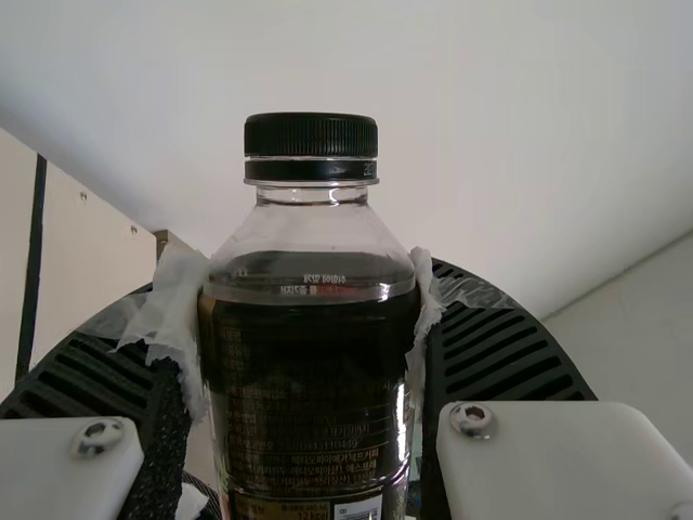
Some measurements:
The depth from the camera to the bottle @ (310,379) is 0.093 m.
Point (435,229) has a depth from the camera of 1.057 m.
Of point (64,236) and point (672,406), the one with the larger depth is point (672,406).
